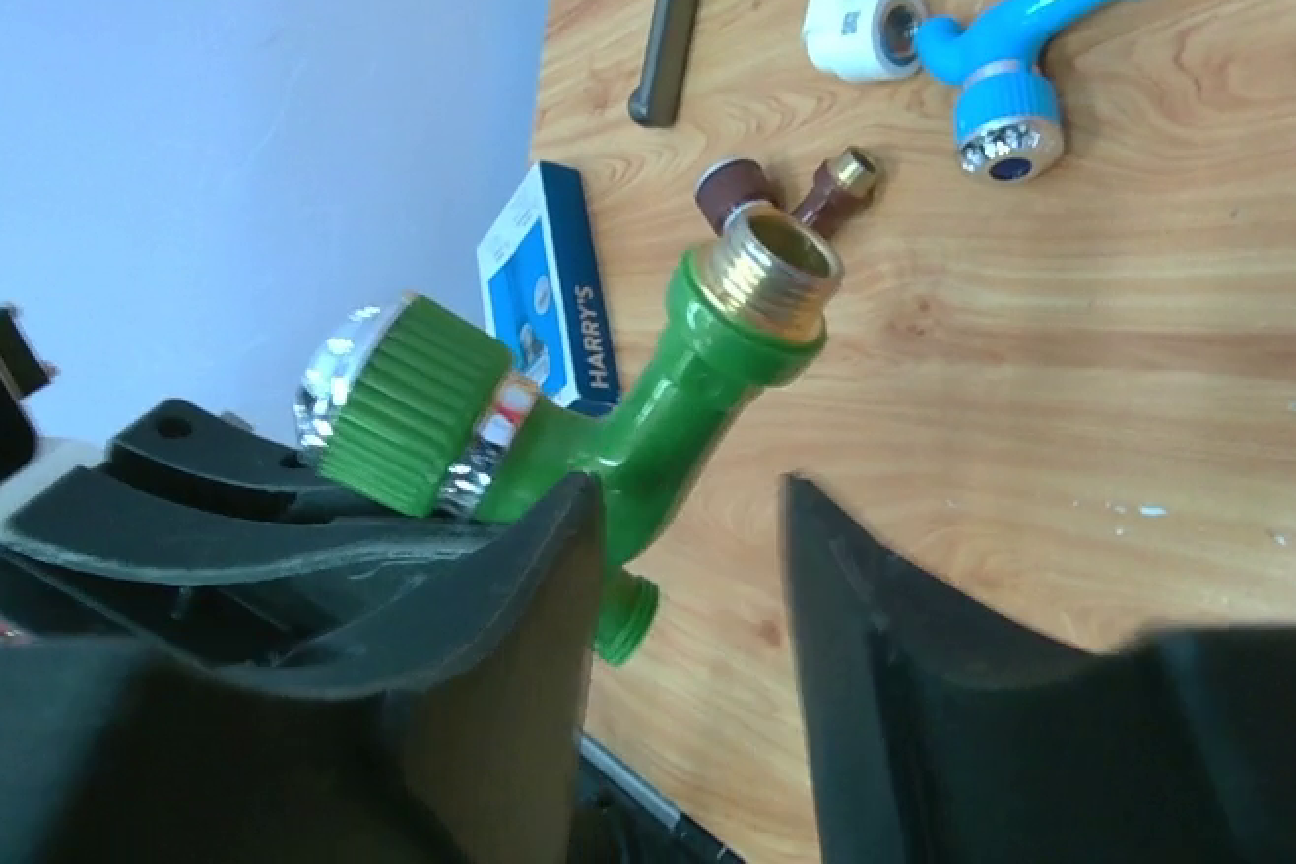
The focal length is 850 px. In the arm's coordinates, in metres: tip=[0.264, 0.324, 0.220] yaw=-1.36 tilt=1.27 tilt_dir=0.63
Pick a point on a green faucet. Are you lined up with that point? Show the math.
Green faucet: at (434, 430)
Spot straight below the gripper: (672, 489)
Offset right in the image ~ -0.019 m
Offset up in the image ~ 0.009 m
Image right, in the arm's axes = (cos(yaw), sin(yaw)) = (cos(-1.36), sin(-1.36)) = (0.209, -0.978)
Image up, in the arm's axes = (-sin(yaw), cos(yaw)) = (0.978, 0.209)
Move = offset right * image right + offset up * image up = -0.019 * (0.209, -0.978) + 0.009 * (0.978, 0.209) = (0.005, 0.020) m
New position = tip + move = (0.264, 0.324) + (0.005, 0.020) = (0.269, 0.344) m
Distance to move = sqrt(0.005**2 + 0.020**2) = 0.021 m
Lined up (within 0.02 m)? 0.021 >= 0.02, so no
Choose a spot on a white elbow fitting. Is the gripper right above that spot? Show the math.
White elbow fitting: at (863, 18)
Spot straight below the gripper: (672, 489)
Offset right in the image ~ -0.094 m (measured in the arm's xy plane; from this camera angle, the point appears right of the landing spot)
Offset up in the image ~ 0.209 m
Image right, in the arm's axes = (cos(yaw), sin(yaw)) = (cos(-1.36), sin(-1.36)) = (0.209, -0.978)
Image up, in the arm's axes = (-sin(yaw), cos(yaw)) = (0.978, 0.209)
Move = offset right * image right + offset up * image up = -0.094 * (0.209, -0.978) + 0.209 * (0.978, 0.209) = (0.185, 0.136) m
New position = tip + move = (0.264, 0.324) + (0.185, 0.136) = (0.449, 0.460) m
Distance to move = sqrt(0.185**2 + 0.136**2) = 0.230 m
Lined up (within 0.02 m)? 0.230 >= 0.02, so no
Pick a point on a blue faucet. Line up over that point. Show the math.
Blue faucet: at (977, 58)
Spot straight below the gripper: (672, 489)
Offset right in the image ~ -0.051 m (measured in the arm's xy plane; from this camera angle, the point appears right of the landing spot)
Offset up in the image ~ 0.174 m
Image right, in the arm's axes = (cos(yaw), sin(yaw)) = (cos(-1.36), sin(-1.36)) = (0.209, -0.978)
Image up, in the arm's axes = (-sin(yaw), cos(yaw)) = (0.978, 0.209)
Move = offset right * image right + offset up * image up = -0.051 * (0.209, -0.978) + 0.174 * (0.978, 0.209) = (0.160, 0.086) m
New position = tip + move = (0.264, 0.324) + (0.160, 0.086) = (0.424, 0.410) m
Distance to move = sqrt(0.160**2 + 0.086**2) = 0.182 m
Already lined up (within 0.02 m)? 0.182 >= 0.02, so no
